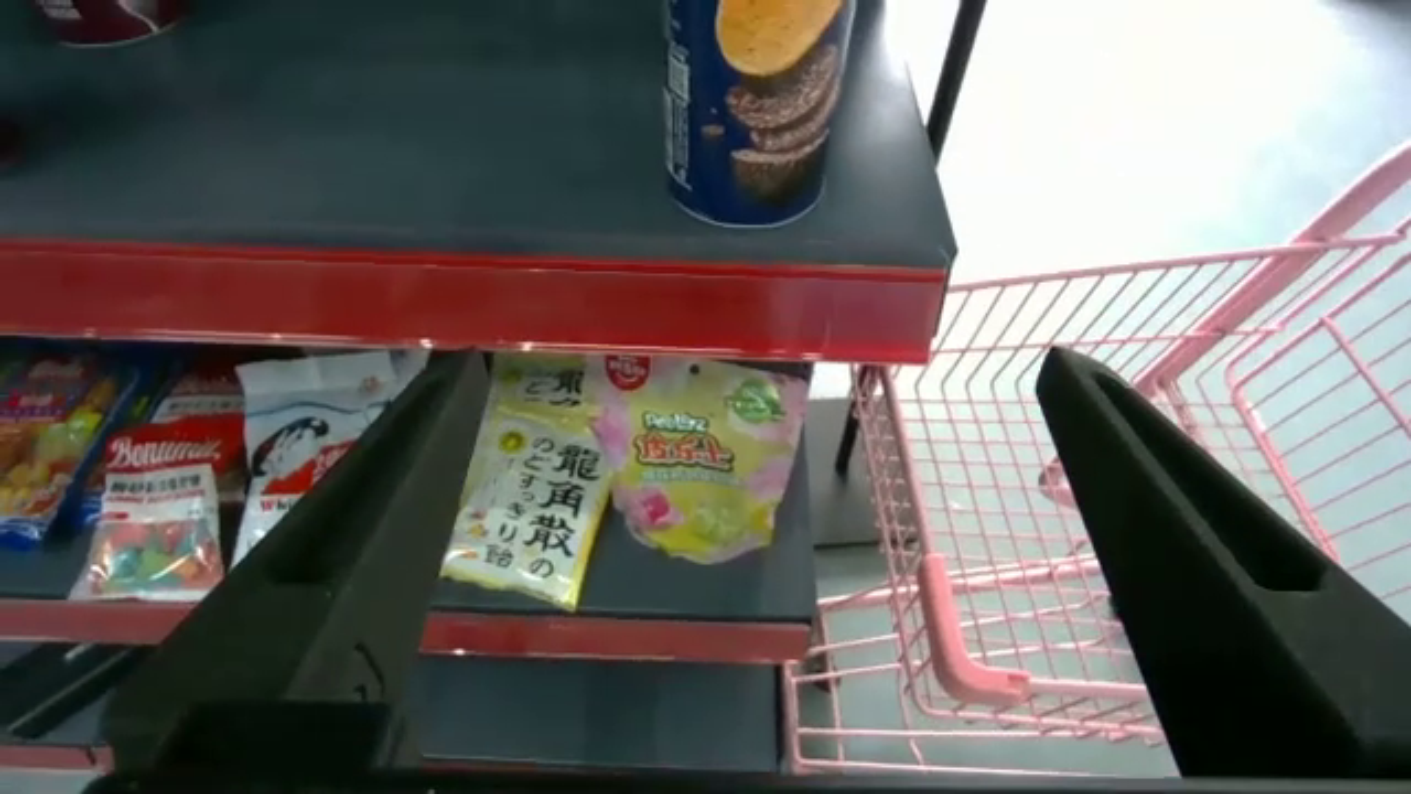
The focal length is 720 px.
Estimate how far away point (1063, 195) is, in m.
1.962
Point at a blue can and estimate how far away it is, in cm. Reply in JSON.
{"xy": [757, 51], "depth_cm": 22.2}
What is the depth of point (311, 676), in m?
0.071
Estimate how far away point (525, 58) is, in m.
0.369
